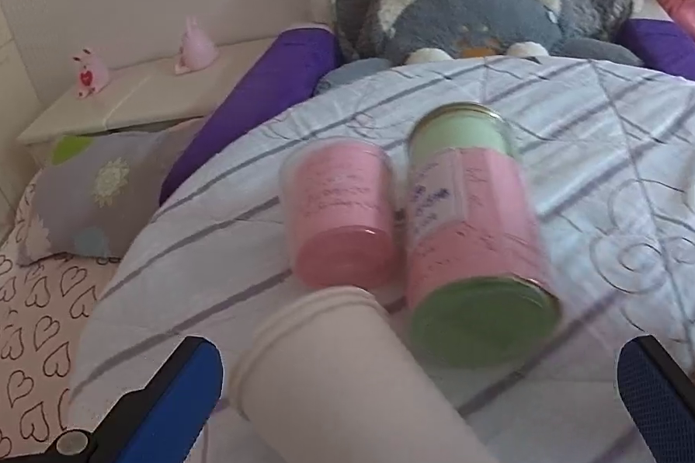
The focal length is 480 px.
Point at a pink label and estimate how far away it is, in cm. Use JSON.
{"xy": [472, 221], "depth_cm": 19.5}
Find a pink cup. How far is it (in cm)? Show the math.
Location: (338, 183)
Edge pixels: (287, 218), (394, 211)
Size in pixels = √((394 - 287)² + (218 - 211)²) = 107 px
Physical size ≈ 5.5 cm
Distance = focal length · physical size / size in pixels = 480 · 5.5 / 107 = 24.7 cm
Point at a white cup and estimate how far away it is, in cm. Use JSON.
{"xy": [325, 383], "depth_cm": 14.6}
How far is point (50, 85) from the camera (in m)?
1.44
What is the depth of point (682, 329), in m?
0.20
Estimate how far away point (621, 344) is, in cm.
20.7
